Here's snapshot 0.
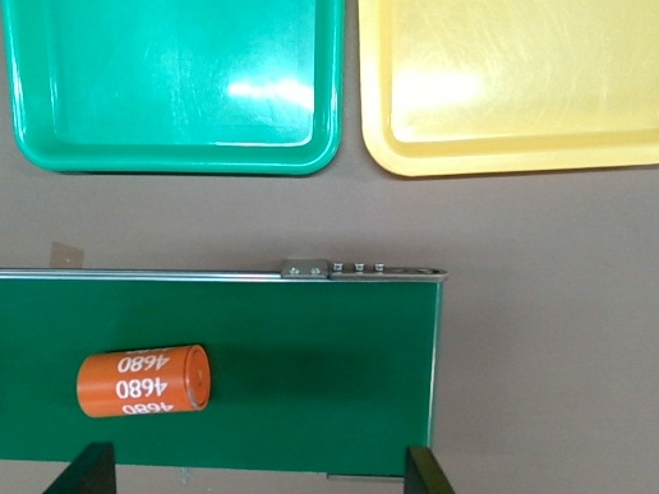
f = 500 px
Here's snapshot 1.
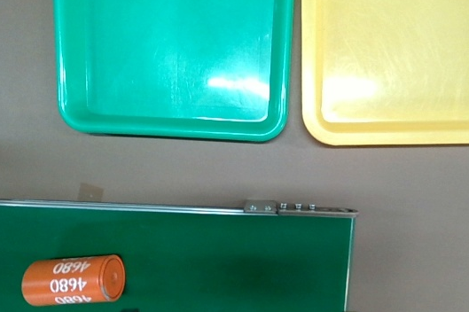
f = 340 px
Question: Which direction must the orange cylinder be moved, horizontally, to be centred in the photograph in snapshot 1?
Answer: Right.

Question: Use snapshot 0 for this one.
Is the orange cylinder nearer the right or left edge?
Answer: Left.

